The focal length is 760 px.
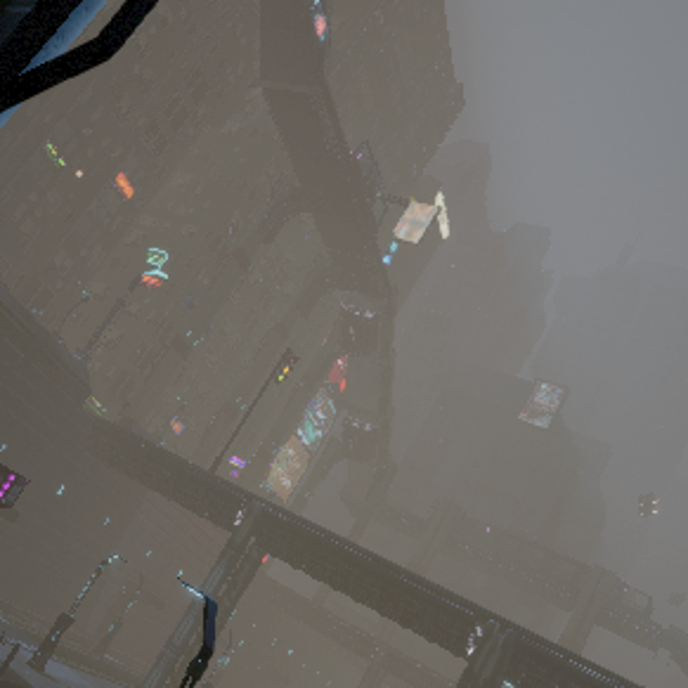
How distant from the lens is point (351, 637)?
227ft

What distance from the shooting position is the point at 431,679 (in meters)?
65.6

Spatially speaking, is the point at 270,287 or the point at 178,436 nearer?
the point at 178,436

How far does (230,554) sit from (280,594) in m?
36.9

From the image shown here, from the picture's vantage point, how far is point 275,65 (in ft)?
176

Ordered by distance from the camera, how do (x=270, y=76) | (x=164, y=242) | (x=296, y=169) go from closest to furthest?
(x=270, y=76)
(x=296, y=169)
(x=164, y=242)

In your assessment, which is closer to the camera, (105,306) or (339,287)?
(105,306)

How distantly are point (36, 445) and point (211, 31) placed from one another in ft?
117

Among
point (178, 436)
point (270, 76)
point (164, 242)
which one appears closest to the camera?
point (270, 76)

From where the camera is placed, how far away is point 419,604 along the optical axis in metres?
35.6

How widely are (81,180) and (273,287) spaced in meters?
28.4

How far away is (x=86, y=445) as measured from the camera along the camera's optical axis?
148 feet

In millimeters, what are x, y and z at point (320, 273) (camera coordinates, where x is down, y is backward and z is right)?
(-6364, -71604, -2686)

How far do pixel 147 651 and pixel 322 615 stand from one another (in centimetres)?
1852

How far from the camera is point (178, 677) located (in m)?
38.4

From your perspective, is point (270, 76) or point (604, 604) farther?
point (604, 604)

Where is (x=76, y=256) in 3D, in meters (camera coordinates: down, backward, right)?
(-6.20, -53.01, -19.47)

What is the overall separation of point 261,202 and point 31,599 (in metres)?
40.4

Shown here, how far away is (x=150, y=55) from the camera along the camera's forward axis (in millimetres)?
54068

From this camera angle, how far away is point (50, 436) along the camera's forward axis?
4233cm

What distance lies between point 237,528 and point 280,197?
31.8m

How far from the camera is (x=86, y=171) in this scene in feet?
176

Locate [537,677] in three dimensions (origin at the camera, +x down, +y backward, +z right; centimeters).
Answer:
(1429, -3258, 803)
